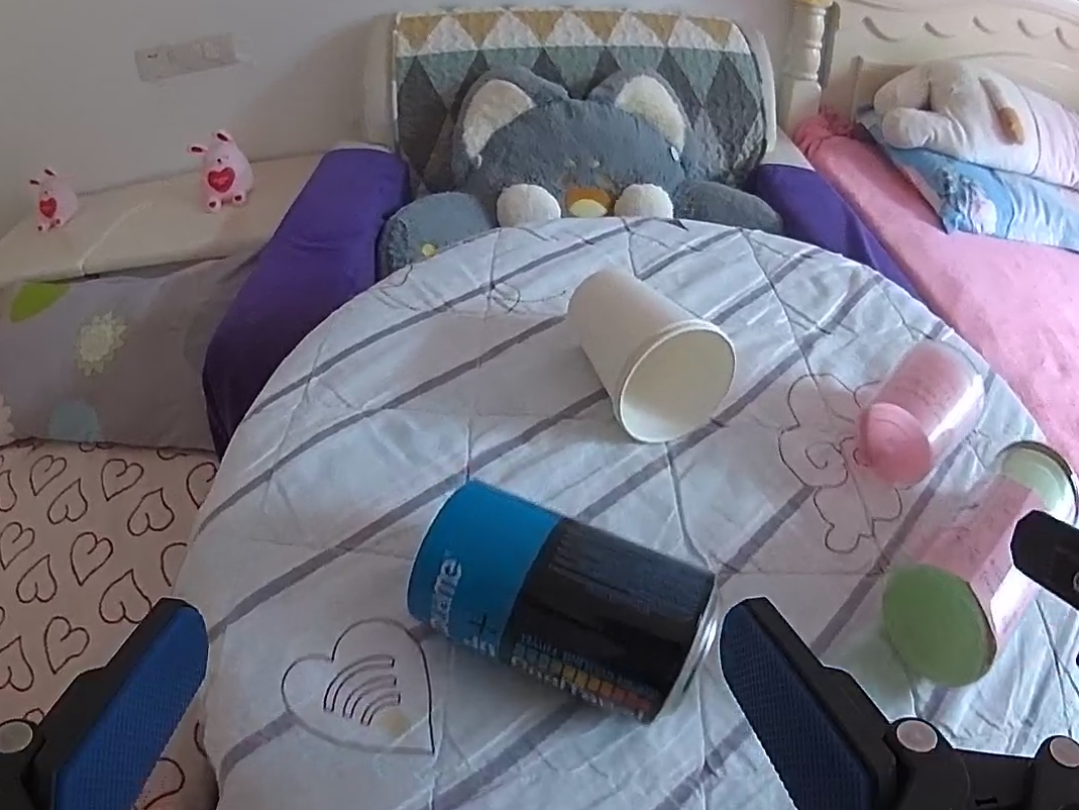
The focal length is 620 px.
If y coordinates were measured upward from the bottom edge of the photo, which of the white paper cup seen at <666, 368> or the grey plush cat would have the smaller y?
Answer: the white paper cup
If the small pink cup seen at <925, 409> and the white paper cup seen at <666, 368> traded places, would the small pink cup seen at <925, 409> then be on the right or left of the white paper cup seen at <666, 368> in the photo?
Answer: left
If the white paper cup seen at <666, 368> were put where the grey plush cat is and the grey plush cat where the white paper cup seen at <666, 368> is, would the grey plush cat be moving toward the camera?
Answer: yes
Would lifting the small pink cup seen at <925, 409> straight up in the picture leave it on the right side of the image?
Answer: yes
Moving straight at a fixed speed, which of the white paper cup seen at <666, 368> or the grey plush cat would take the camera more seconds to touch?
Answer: the grey plush cat
